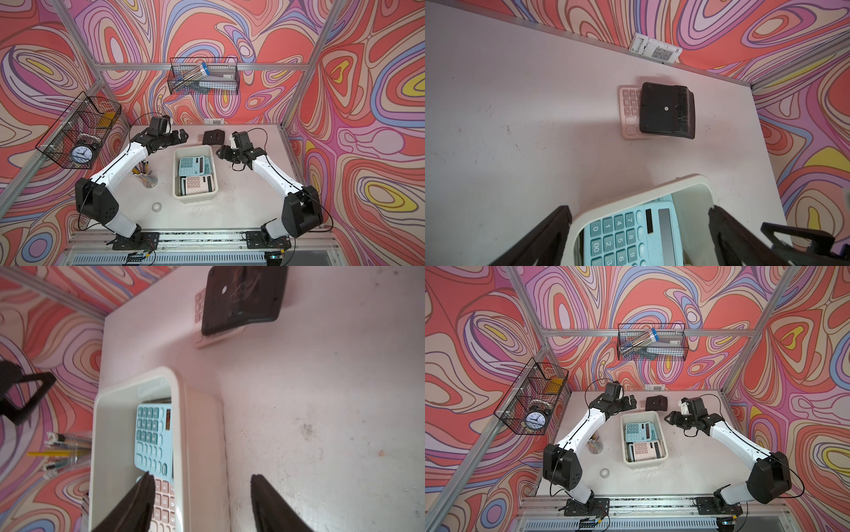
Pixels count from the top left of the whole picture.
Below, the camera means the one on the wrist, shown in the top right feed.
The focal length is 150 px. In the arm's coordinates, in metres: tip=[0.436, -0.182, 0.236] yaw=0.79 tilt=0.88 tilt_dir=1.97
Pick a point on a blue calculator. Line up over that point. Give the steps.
Blue calculator: at (627, 234)
Going straight down, the gripper lands at: (606, 201)
Offset right in the image ≈ 0.049 m
Offset up in the image ≈ -0.050 m
Image right, in the arm's axes = (cos(yaw), sin(yaw)) = (cos(0.79), sin(0.79)) = (0.704, 0.710)
Image up, in the arm's axes = (-sin(yaw), cos(yaw)) = (-0.710, 0.704)
Move = offset right × image right + offset up × image up = 0.049 × (0.704, 0.710) + (-0.050) × (-0.710, 0.704) = (0.070, 0.000) m
New position = tip + move = (0.436, -0.182) + (0.070, 0.000) = (0.506, -0.182) m
Distance to move = √(0.070² + 0.000²) = 0.070 m
Lined up to begin with (within 0.02 m)? 0.070 ≥ 0.02, so no
